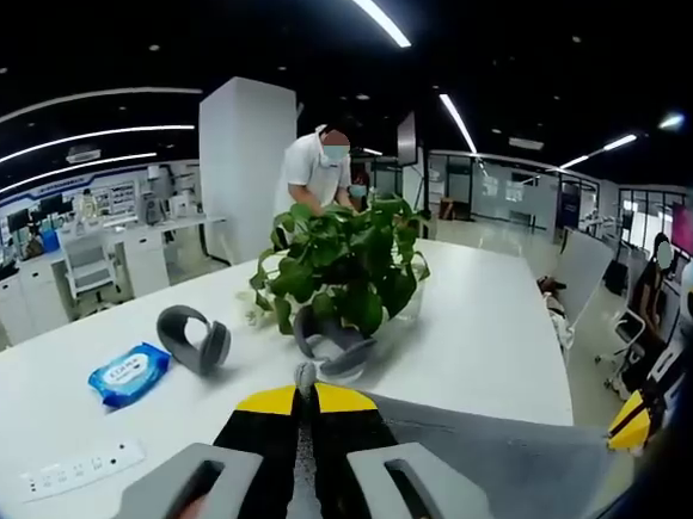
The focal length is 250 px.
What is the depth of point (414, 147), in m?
1.387
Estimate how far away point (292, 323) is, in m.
0.502
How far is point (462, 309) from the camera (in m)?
0.629
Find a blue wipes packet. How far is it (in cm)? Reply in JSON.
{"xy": [128, 376], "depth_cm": 34.8}
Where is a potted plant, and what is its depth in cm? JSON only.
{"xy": [349, 265], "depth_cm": 44.0}
